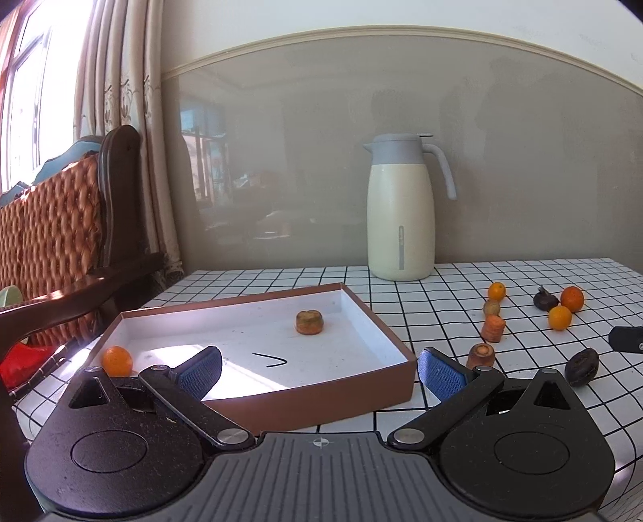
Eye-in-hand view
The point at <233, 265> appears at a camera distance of 74cm.
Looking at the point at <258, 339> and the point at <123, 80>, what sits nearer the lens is the point at <258, 339>.
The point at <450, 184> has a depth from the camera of 51cm.
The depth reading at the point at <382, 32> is 51cm.
